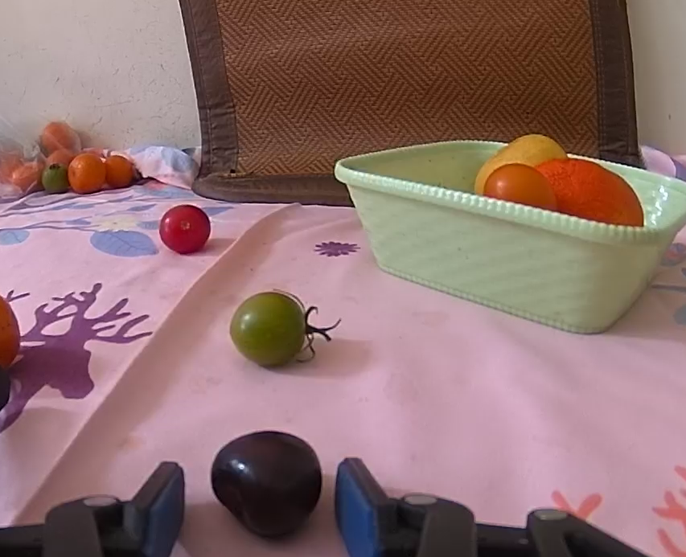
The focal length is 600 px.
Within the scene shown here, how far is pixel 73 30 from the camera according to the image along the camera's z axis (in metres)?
0.540

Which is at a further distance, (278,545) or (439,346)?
(439,346)

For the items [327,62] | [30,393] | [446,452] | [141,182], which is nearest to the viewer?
[446,452]

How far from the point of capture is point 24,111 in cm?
58.4

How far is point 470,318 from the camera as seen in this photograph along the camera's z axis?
26.1 centimetres

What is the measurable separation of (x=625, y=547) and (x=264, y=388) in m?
0.153

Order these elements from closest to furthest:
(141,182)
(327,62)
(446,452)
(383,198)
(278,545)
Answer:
(278,545) → (446,452) → (383,198) → (327,62) → (141,182)

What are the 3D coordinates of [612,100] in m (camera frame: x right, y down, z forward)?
(0.229, -0.152, 0.455)

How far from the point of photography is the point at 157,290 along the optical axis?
0.289 meters

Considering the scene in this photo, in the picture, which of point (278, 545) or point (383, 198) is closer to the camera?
point (278, 545)

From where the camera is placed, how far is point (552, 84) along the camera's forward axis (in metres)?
0.461

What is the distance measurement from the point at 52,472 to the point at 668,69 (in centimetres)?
54.1

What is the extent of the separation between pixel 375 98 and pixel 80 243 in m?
0.276

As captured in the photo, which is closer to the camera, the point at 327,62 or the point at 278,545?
the point at 278,545

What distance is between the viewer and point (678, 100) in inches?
18.23

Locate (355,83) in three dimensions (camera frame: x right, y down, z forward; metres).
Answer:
(0.014, -0.168, 0.500)

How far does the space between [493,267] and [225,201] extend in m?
0.275

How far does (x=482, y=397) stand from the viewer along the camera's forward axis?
0.675 ft

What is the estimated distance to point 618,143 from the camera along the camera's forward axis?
0.467 m

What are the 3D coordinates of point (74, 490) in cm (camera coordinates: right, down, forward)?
(-7.8, 6.2, 15.6)

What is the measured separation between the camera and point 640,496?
0.515 feet

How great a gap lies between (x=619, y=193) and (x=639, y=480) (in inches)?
5.78

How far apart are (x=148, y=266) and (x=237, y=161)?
24.4 centimetres
